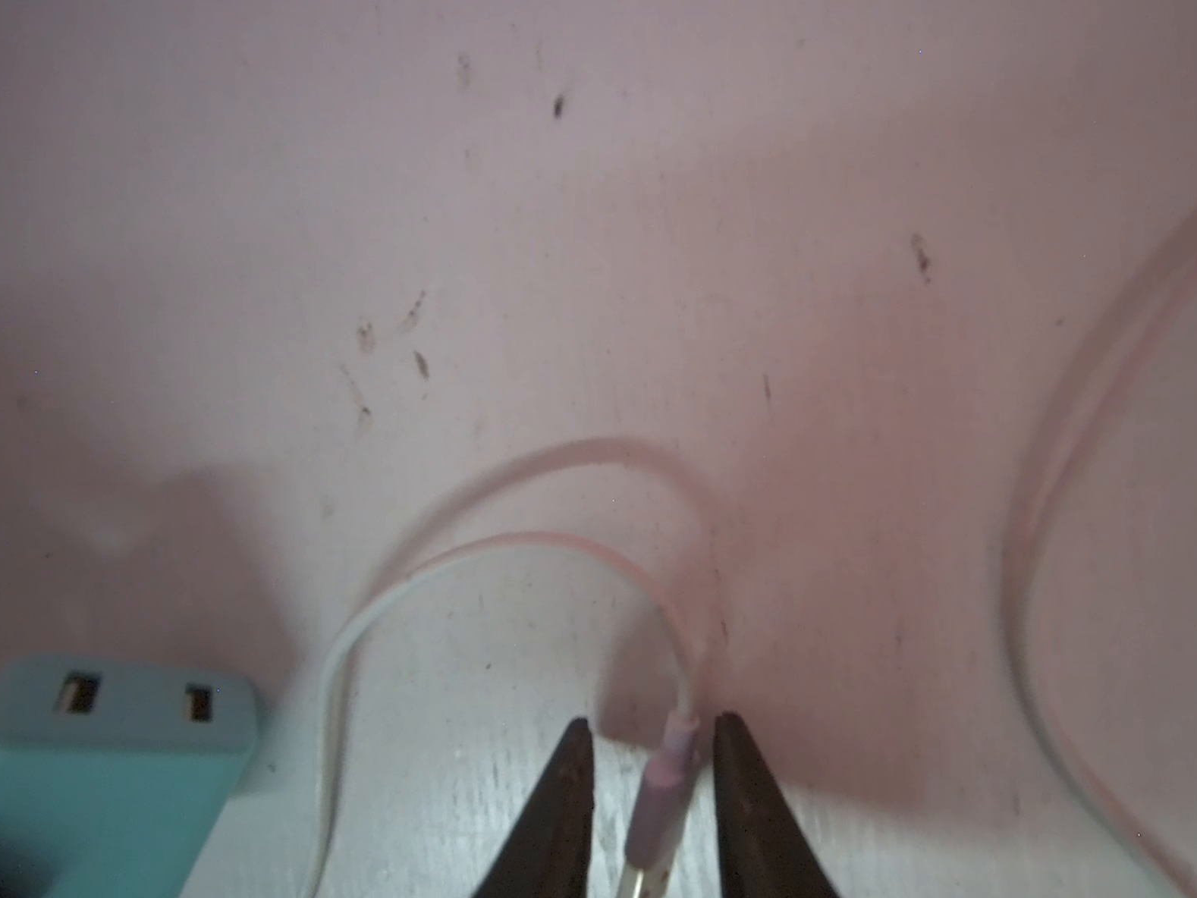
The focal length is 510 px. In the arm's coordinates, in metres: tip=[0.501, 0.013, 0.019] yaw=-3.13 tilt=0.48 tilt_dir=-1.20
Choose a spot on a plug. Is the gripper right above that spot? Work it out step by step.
Plug: pixel (666, 795)
Spot straight below the gripper: (665, 737)
Offset right in the picture ≈ 0.001 m
Offset up in the picture ≈ -0.008 m
Picture right, in the arm's axes = (cos(yaw), sin(yaw)) = (cos(-3.13), sin(-3.13)) = (-1.000, -0.012)
Picture up, in the arm's axes = (-sin(yaw), cos(yaw)) = (0.012, -1.000)
Move = offset right × picture right + offset up × picture up = 0.001 × (-1.000, -0.012) + (-0.008) × (0.012, -1.000) = (-0.001, 0.008) m
Target = tip + move = (0.501, 0.013) + (-0.001, 0.008) = (0.500, 0.021) m
Length of the move = √((-0.001)² + 0.008²) = 0.008 m
Lined up (within 0.02 m)? 0.008 < 0.02, so yes
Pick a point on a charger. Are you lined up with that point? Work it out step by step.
Charger: pixel (98, 749)
Spot straight below the gripper: (665, 737)
Offset right in the picture ≈ -0.101 m
Offset up in the picture ≈ -0.001 m
Picture right, in the arm's axes = (cos(yaw), sin(yaw)) = (cos(-3.13), sin(-3.13)) = (-1.000, -0.012)
Picture up, in the arm's axes = (-sin(yaw), cos(yaw)) = (0.012, -1.000)
Move = offset right × picture right + offset up × picture up = -0.101 × (-1.000, -0.012) + (-0.001) × (0.012, -1.000) = (0.101, 0.002) m
Target = tip + move = (0.501, 0.013) + (0.101, 0.002) = (0.602, 0.015) m
Length of the move = √(0.101² + 0.002²) = 0.101 m
Lined up (within 0.02 m)? 0.101 ≥ 0.02, so no
